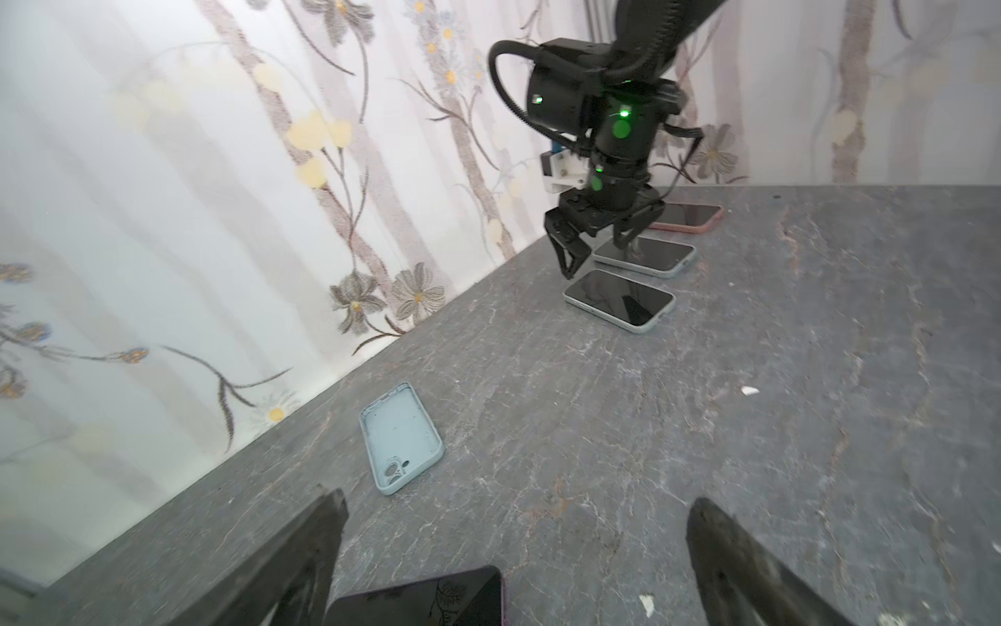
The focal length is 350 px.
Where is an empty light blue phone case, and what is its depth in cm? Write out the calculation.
Location: (400, 436)
Endpoints: (367, 455), (430, 419)
Span in pixels = sqrt((430 - 367)^2 + (455 - 419)^2) = 73 px
Real span: about 8.1 cm
Depth = focal length * real span / span in pixels = 350 * 8.1 / 73 = 38.8 cm
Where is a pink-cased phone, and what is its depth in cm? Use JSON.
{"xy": [688, 217], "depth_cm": 58.2}
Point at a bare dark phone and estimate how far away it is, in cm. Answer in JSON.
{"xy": [428, 599], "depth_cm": 26.4}
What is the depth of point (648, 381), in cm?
36.2
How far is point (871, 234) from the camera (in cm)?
42.2
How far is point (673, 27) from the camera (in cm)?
23.7
